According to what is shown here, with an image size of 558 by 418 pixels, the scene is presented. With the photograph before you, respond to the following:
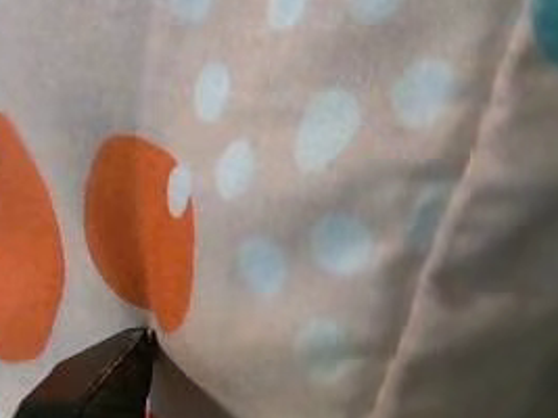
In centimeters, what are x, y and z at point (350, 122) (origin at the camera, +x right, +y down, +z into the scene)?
(0.7, -0.8, 7.8)

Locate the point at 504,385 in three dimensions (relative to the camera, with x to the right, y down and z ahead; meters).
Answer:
(0.024, 0.019, 0.087)

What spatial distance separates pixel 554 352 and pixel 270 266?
3.1cm

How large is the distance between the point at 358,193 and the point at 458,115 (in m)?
0.012

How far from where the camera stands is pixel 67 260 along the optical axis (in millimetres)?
120

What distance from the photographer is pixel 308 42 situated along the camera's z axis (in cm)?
8.0

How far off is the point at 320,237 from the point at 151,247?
0.034 metres

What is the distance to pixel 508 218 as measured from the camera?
0.250ft

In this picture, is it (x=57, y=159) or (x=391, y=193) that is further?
(x=57, y=159)

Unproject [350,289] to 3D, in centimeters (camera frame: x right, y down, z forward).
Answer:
(0.7, 0.8, 8.3)

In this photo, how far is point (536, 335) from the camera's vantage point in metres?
0.085

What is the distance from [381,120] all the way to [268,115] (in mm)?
13

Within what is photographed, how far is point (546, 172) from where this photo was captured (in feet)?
0.244

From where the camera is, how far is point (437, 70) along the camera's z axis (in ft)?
0.244

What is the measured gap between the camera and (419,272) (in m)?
0.079

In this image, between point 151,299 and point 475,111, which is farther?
point 151,299

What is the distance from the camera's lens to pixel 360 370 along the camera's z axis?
3.35 inches

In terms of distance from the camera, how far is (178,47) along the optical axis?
3.70 inches

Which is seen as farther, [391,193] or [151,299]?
[151,299]

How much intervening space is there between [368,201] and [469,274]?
12 mm

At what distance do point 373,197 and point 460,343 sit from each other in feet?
0.057
